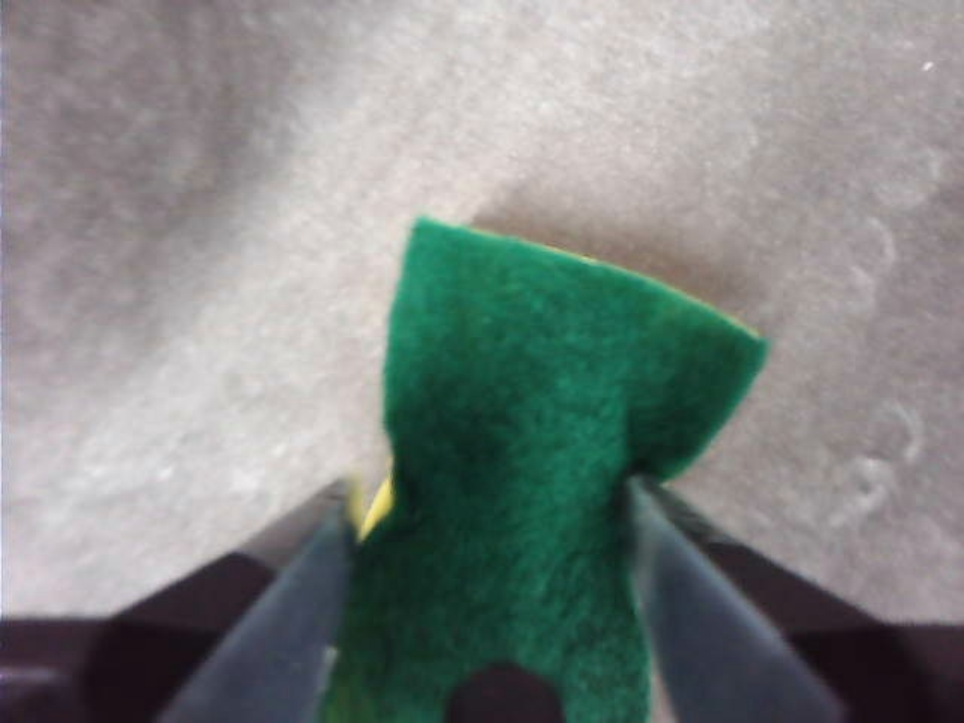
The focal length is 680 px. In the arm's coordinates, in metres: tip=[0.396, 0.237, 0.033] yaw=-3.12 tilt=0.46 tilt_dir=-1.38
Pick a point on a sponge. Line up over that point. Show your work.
Sponge: at (527, 499)
Where the gripper would land: (493, 490)
Gap right in the image ≈ 0.007 m
Gap up in the image ≈ 0.000 m
Image right, in the arm's axes = (cos(yaw), sin(yaw)) = (cos(-3.12), sin(-3.12)) = (-1.000, -0.022)
Image up, in the arm's axes = (-sin(yaw), cos(yaw)) = (0.022, -1.000)
Move = gap right * image right + gap up * image up = 0.007 * (-1.000, -0.022) + 0.000 * (0.022, -1.000) = (-0.007, 0.000) m
Goal = tip + move = (0.396, 0.237) + (-0.007, 0.000) = (0.389, 0.237) m
Length of the move = sqrt((-0.007)^2 + 0.000^2) = 0.007 m
Lined up to begin with (within 0.02 m)? 0.007 < 0.02, so yes
